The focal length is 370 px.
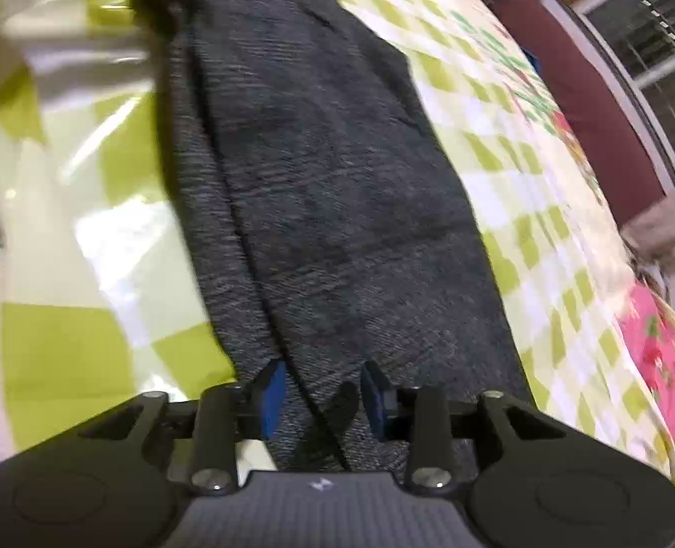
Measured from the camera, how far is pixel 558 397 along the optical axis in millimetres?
305

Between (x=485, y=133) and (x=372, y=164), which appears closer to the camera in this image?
(x=372, y=164)

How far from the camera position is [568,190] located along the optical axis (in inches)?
23.87

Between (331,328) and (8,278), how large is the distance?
133 mm

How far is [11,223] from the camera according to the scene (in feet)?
0.314

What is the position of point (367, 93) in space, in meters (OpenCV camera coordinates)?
(0.021, -0.118, 0.225)

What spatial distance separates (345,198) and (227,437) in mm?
137

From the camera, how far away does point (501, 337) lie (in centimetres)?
24.5

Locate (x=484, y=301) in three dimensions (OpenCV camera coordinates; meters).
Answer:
(0.102, 0.019, 0.244)

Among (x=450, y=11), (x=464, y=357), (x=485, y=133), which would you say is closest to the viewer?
(x=464, y=357)

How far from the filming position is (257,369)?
0.145 m

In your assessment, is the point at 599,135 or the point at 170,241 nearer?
the point at 170,241

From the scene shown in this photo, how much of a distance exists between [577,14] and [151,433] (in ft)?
8.818

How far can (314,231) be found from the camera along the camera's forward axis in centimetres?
16.8

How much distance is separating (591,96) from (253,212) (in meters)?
2.233

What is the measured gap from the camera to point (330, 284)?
6.64 inches

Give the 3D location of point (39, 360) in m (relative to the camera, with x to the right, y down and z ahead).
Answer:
(-0.097, 0.028, 0.091)

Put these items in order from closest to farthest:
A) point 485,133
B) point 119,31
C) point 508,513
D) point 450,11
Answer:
1. point 508,513
2. point 119,31
3. point 485,133
4. point 450,11

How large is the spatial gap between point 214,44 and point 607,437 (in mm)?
568

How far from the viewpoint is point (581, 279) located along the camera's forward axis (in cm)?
48.9

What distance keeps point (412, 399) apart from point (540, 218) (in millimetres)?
442

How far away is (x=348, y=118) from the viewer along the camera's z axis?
20.4cm

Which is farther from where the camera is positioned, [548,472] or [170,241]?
[170,241]
